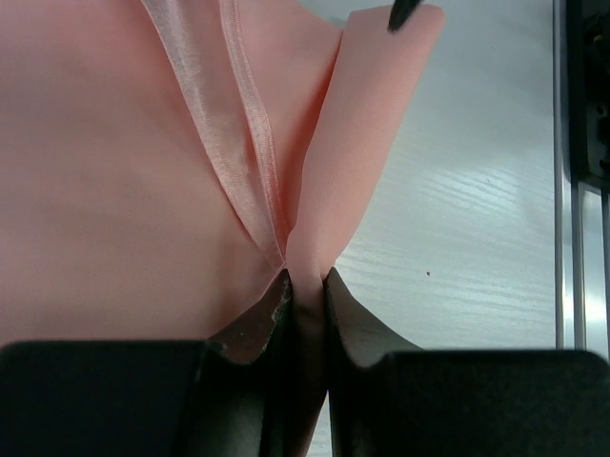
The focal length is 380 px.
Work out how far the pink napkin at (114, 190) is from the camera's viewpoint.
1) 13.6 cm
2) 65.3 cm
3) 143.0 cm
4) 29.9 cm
1) 13.6 cm
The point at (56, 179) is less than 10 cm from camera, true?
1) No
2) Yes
1) No
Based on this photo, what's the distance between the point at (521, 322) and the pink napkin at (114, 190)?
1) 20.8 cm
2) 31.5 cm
1) 20.8 cm
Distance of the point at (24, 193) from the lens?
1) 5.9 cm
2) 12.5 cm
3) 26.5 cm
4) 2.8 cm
2) 12.5 cm
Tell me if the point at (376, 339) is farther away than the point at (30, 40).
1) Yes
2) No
2) No
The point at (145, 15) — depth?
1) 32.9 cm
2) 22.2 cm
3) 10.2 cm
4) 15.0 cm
4) 15.0 cm
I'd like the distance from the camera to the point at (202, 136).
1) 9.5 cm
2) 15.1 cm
2) 15.1 cm
